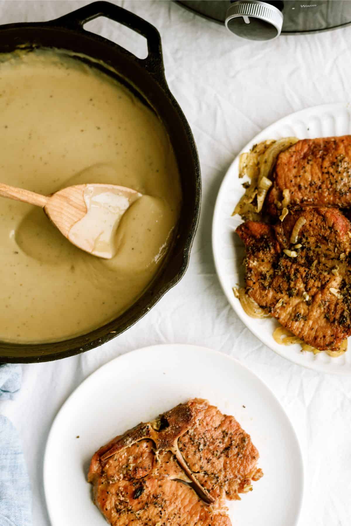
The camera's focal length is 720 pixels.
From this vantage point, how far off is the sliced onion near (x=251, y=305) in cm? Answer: Close to 66.0 centimetres.
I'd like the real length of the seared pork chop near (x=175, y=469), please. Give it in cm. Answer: 15.5 centimetres or so.
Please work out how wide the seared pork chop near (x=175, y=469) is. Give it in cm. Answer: Best guess: 10.5 centimetres.
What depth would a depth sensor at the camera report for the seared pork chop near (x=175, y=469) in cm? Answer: Maybe 66.8 centimetres.
